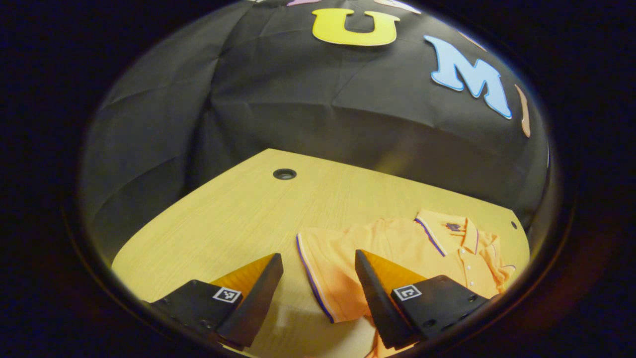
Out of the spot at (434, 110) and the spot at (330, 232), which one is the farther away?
The more distant is the spot at (434, 110).
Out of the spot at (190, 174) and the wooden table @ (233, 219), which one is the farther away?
The more distant is the spot at (190, 174).
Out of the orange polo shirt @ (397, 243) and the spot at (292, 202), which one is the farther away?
The more distant is the spot at (292, 202).
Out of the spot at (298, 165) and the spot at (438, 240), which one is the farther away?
The more distant is the spot at (298, 165).
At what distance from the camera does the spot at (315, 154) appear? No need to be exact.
It's 0.50 m away.
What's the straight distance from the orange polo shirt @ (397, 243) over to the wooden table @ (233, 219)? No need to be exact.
About 0.25 m apart.
